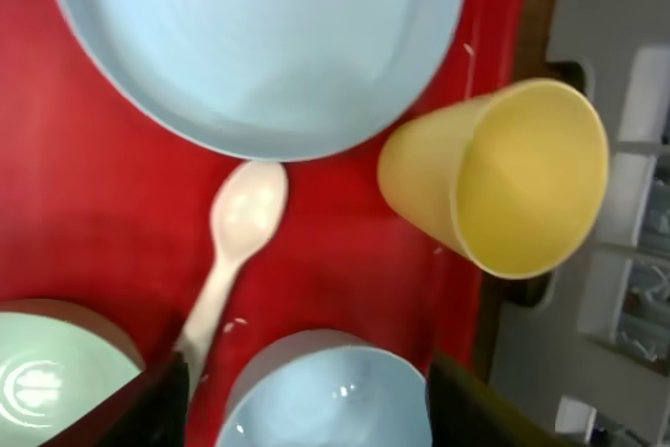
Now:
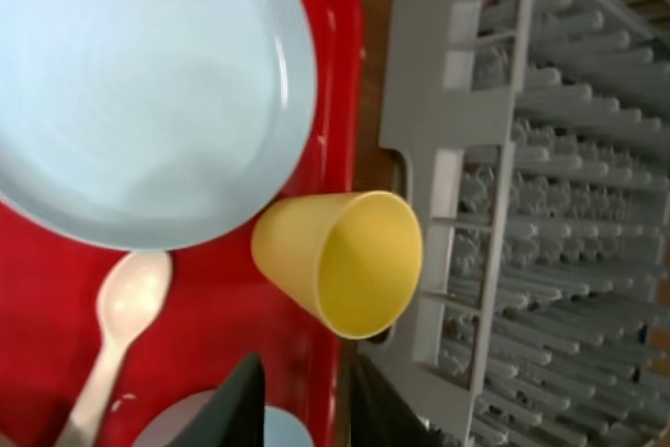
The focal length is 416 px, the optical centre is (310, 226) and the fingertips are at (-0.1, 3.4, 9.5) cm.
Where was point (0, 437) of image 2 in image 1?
[121, 333]
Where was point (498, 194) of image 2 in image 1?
out of view
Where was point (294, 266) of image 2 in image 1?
[427, 186]
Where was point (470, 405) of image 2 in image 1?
[668, 396]
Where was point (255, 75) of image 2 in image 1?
out of view
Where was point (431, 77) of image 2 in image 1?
out of view
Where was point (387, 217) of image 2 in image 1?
[555, 116]
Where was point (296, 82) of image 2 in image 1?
out of view
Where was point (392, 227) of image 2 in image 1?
[562, 131]
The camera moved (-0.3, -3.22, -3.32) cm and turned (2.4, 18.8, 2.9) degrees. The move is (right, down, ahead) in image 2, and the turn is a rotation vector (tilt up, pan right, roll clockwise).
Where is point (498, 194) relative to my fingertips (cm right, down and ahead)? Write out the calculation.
Same point in image 1: out of view, so can't triangulate
Estimated depth: about 24.4 cm
Right of the camera = (x - centre x) * depth / focal length = (498 - 310) * 24.4 / 416 = 11.0 cm
Down from the camera = (y - centre y) * depth / focal length = (194 - 226) * 24.4 / 416 = -1.9 cm
From the fingertips = (right, down, depth) - fingertips = (11.0, -1.9, 24.4) - (-0.1, 3.4, 9.5) = (11.1, -5.3, 14.9) cm
Between the fingers? no
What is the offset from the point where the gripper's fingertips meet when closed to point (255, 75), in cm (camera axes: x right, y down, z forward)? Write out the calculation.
Same point in image 1: out of view, so can't triangulate
Estimated depth: about 24.7 cm
Right of the camera = (x - centre x) * depth / focal length = (255 - 310) * 24.7 / 416 = -3.3 cm
Down from the camera = (y - centre y) * depth / focal length = (75 - 226) * 24.7 / 416 = -9.0 cm
From the fingertips = (right, down, depth) - fingertips = (-3.3, -9.0, 24.7) - (-0.1, 3.4, 9.5) = (-3.2, -12.4, 15.2) cm
Between the fingers? no
